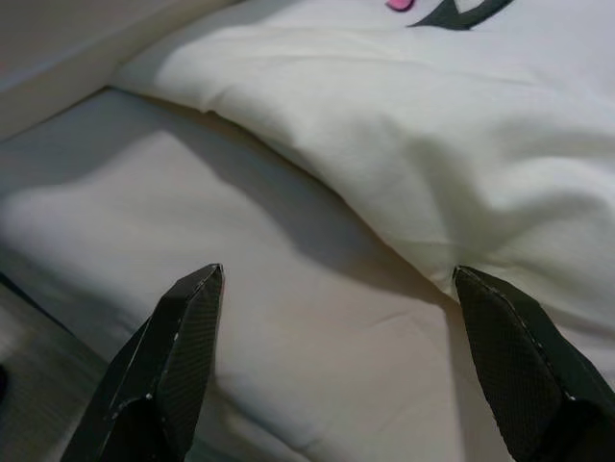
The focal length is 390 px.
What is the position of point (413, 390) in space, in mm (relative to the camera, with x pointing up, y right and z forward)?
(-41, 28, 107)

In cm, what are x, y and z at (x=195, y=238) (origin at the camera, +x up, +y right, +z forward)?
(-0.1, -3.6, 12.6)

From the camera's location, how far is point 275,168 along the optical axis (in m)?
0.122

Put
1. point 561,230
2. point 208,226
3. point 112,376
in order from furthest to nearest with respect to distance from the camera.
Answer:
1. point 208,226
2. point 561,230
3. point 112,376

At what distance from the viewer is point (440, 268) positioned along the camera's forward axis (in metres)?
0.105

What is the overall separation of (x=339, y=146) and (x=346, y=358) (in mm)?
57

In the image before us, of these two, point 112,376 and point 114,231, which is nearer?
point 112,376

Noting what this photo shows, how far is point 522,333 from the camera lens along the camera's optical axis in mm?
75

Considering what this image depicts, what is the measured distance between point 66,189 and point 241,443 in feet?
0.354

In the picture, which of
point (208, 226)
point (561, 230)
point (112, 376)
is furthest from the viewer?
point (208, 226)

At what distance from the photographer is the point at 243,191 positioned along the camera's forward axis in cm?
12.6

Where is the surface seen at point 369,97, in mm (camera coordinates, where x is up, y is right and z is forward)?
(38, 17, 108)

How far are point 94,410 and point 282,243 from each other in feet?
0.218

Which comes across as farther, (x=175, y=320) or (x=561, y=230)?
(x=561, y=230)

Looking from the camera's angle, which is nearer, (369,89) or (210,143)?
(369,89)

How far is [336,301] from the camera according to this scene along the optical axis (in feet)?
0.376

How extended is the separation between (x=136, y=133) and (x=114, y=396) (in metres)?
0.103

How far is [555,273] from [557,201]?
0.062ft

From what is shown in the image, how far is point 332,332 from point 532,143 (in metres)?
0.071

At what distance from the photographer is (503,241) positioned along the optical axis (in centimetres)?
10.2

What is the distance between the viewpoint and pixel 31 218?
0.141 m

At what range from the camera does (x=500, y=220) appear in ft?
0.343

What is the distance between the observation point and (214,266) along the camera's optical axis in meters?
0.104
